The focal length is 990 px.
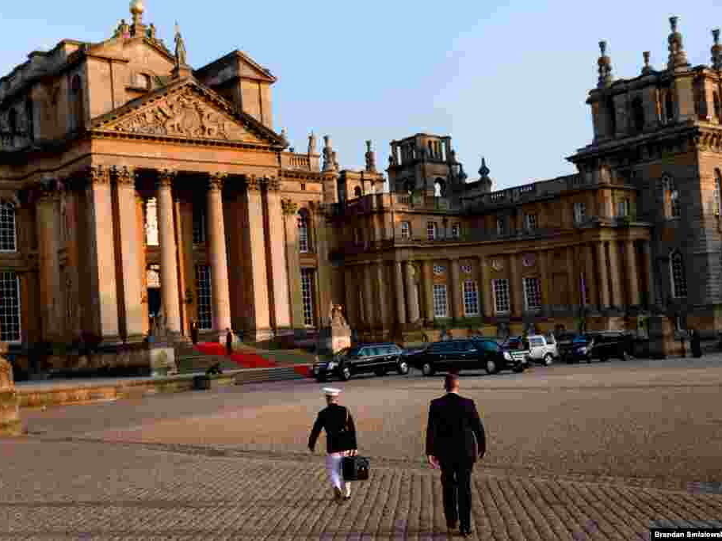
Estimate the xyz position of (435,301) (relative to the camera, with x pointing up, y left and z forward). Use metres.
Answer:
(-2.27, -5.46, 72.91)

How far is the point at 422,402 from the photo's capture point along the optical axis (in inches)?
1038

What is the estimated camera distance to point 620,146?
233 feet

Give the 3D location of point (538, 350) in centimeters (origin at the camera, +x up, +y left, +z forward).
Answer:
(-369, -819, 4595)

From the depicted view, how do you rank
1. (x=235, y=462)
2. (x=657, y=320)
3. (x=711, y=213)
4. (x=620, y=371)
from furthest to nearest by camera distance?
(x=711, y=213) > (x=657, y=320) > (x=620, y=371) > (x=235, y=462)

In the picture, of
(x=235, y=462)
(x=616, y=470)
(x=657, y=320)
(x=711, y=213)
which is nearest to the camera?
(x=616, y=470)

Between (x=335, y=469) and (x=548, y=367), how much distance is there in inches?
1307

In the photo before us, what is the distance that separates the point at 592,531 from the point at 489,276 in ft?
209

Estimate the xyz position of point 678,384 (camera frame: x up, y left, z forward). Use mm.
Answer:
(-3199, -8885, 27978)

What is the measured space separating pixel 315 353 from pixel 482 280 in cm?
2639

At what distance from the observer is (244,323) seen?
53.2 m

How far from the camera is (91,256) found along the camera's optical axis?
48757mm

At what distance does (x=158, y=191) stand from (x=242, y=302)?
7788 millimetres

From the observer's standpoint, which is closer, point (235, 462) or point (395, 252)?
point (235, 462)

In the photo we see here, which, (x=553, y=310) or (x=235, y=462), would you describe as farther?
(x=553, y=310)

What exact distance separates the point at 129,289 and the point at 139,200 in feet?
22.7

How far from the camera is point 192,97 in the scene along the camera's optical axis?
5105cm

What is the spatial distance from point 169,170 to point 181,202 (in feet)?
18.2

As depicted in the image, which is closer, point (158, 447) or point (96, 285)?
point (158, 447)

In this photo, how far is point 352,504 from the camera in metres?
12.5

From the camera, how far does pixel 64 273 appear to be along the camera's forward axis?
51752 mm

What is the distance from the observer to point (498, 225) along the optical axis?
248 feet

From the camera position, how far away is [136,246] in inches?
1938
